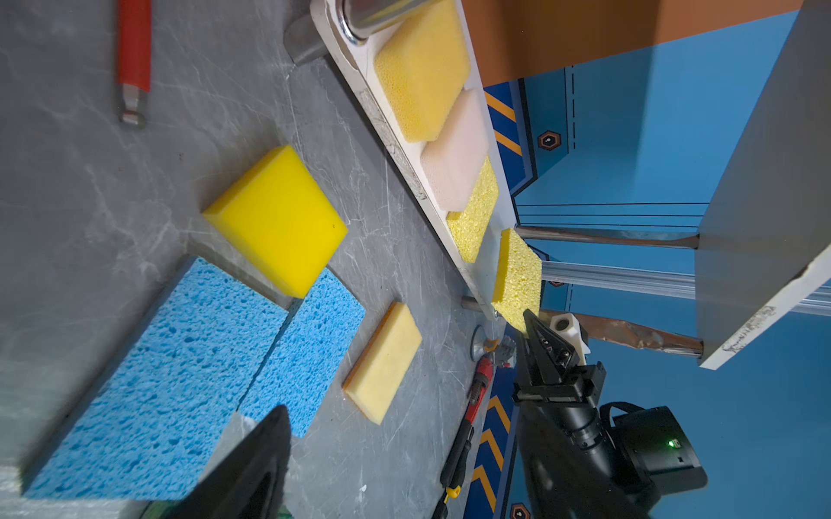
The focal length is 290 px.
Is the bright yellow sponge at column 468, row 222 in the direction the gripper goes when it moves left in the camera image?
[a] yes
[b] no
-> b
Sweeping across the image from its left edge, which of the yellow foam sponge at column 275, row 217 or the bright yellow sponge at column 468, row 222 would the gripper draw level with first?
[a] the bright yellow sponge
[b] the yellow foam sponge
-> b
Making a collage where they overlap and the real depth order is kept, which of the yellow foam sponge at column 275, row 217 or the bright yellow sponge at column 468, row 222 goes in front?
[a] the yellow foam sponge
[b] the bright yellow sponge
-> a
